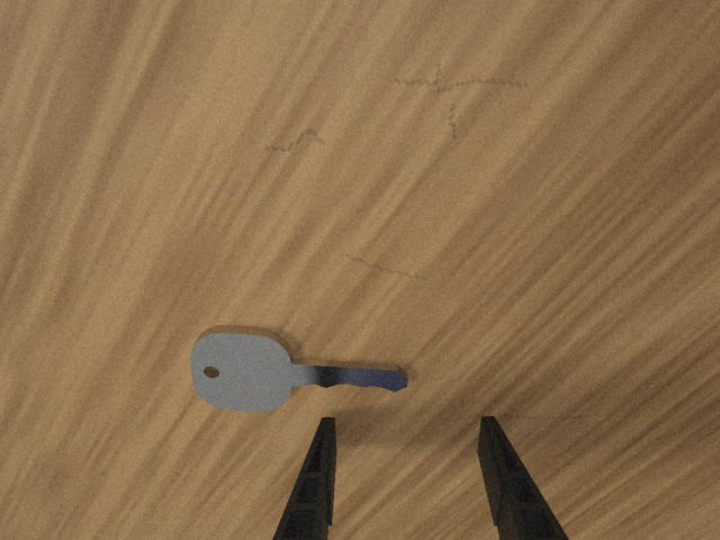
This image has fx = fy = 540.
The segment joining the key located at (271, 369) and the spot at (521, 430) has a length of 7.3 centimetres.
The estimated depth of the spot at (165, 442) from the camera is 15.9 centimetres.
The photo places the key located at (271, 369) at a depth of 14.0 centimetres.
The distance between the lens and the spot at (605, 196) is 11.9 centimetres.
The distance between the lens and the spot at (206, 338) is 13.5 centimetres.
Depth comparison of the spot at (97, 509) and the spot at (96, 73): the farther is the spot at (97, 509).
The z-distance from the camera to the spot at (459, 54) is 10.5 centimetres.
The camera sees the spot at (521, 430) at a depth of 15.5 centimetres.
